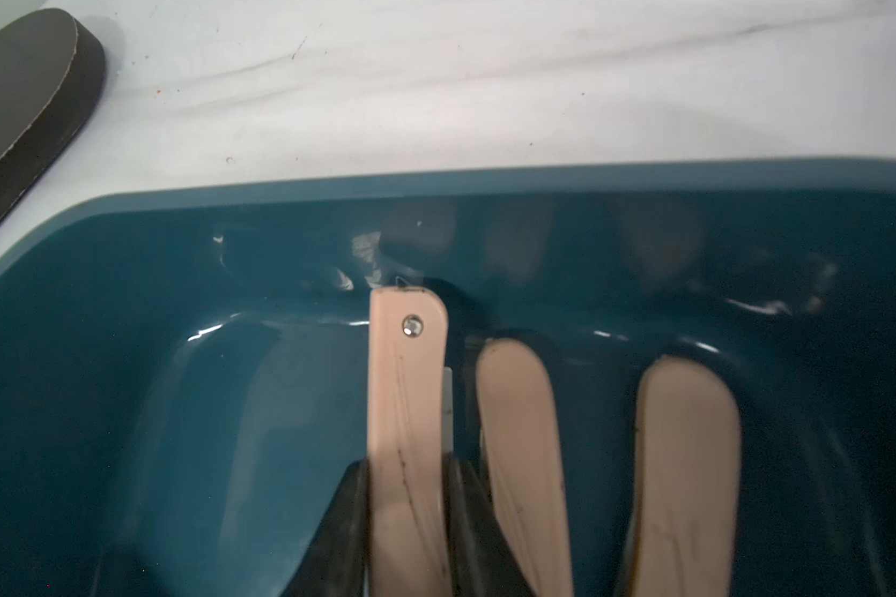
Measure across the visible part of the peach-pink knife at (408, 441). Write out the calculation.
Physical size ≈ 1.9 cm
Edge pixels: (367, 442), (442, 441)
Size in the image = √((442 − 367)² + (442 − 441)²) = 75 px
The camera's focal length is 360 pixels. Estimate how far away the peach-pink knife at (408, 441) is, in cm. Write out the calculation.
Depth = focal length × physical size / size in the image = 360 × 1.9 / 75 = 9.1 cm
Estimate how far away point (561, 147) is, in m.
0.143
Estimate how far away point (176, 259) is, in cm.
11.8
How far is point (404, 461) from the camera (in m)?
0.092
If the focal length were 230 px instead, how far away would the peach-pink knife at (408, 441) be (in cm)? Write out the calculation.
Depth = focal length × physical size / size in the image = 230 × 1.9 / 75 = 5.8 cm
